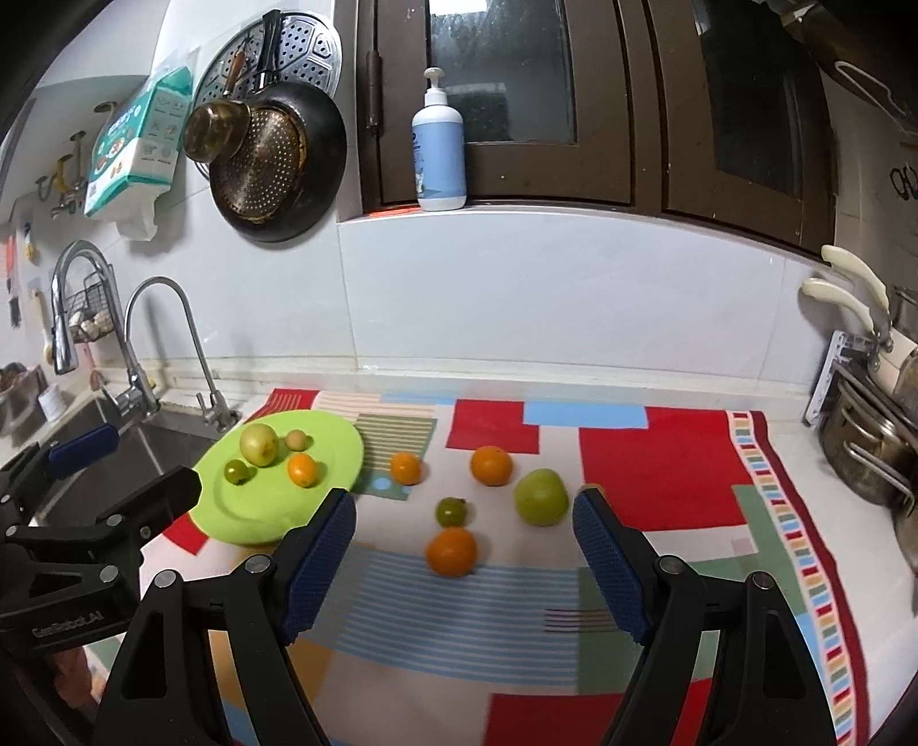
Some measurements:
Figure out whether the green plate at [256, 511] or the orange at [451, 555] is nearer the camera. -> the orange
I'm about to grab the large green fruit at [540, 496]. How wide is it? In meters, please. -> 0.044 m
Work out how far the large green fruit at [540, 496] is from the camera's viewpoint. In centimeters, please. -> 27.7 cm
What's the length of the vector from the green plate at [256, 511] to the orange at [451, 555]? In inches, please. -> 8.4 in
